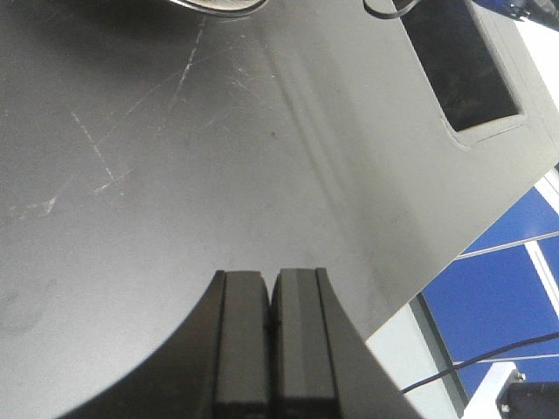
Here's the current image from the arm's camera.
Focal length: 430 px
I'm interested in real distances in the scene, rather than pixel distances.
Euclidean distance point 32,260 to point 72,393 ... 2.6in
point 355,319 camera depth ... 14.0in
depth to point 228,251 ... 11.7in
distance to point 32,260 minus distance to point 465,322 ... -57.3in
